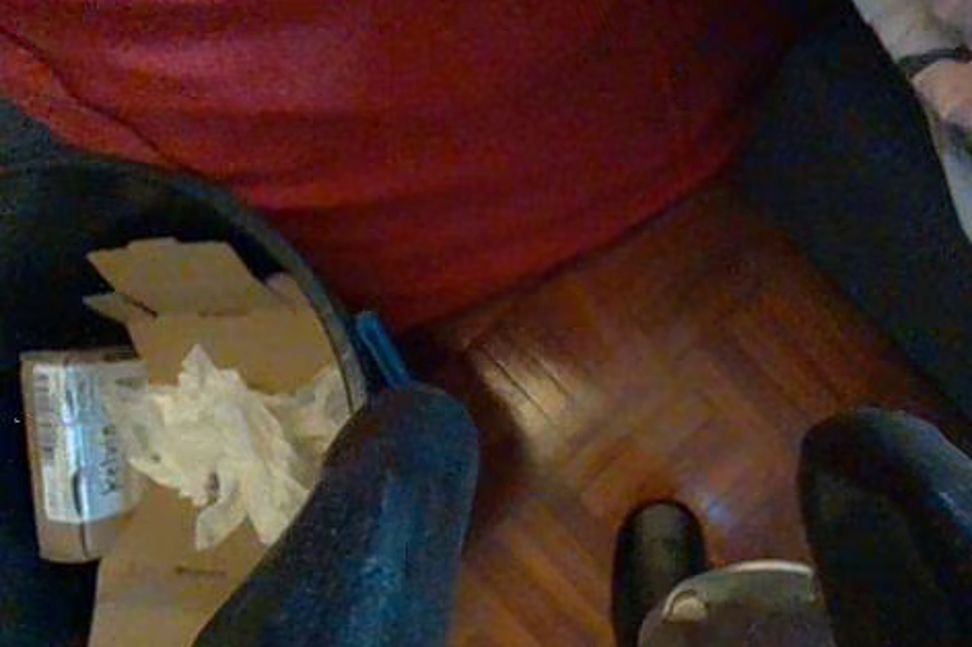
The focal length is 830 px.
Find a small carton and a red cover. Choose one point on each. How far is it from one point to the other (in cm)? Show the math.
Small carton: pixel (85, 485), depth: about 50.2 cm
Red cover: pixel (456, 93), depth: about 38.2 cm
Gap across the image: about 30.8 cm
Depth gap = 50.2 - 38.2 = 12.0 cm
Straight-line distance = sqrt(gap across the image^2 + depth gap^2) = sqrt(30.8^2 + 12.0^2) = 33.1 cm
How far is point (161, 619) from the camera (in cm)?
47.7
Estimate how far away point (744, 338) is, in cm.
63.9
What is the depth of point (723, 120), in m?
0.564
